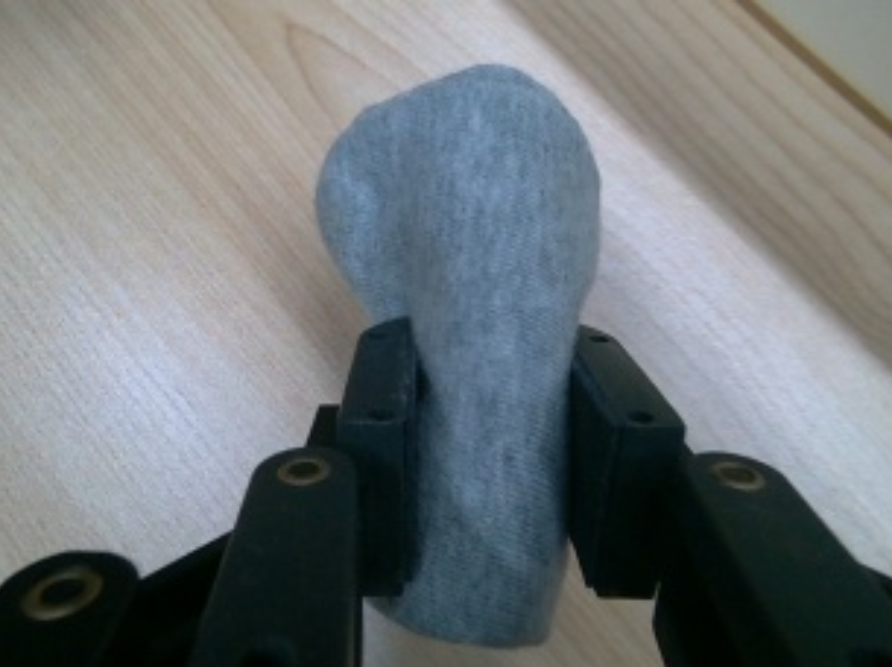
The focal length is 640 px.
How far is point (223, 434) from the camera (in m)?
0.139
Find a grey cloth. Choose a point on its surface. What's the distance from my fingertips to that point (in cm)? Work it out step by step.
Where the fingertips would meet: at (478, 399), depth ≈ 11.2 cm
Grey cloth: at (457, 182), depth ≈ 8.1 cm
Forward = object depth - fingertip depth = 8.1 - 11.2 = -3.1 cm
Right of the fingertips ≈ -0.5 cm
Down from the fingertips ≈ -3.0 cm
Straight-line distance = sqrt(forward^2 + right^2 + down^2) = sqrt((-3.1)^2 + (-0.5)^2 + (-3.0)^2) = 4.3 cm
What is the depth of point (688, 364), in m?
0.138
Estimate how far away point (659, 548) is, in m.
0.076
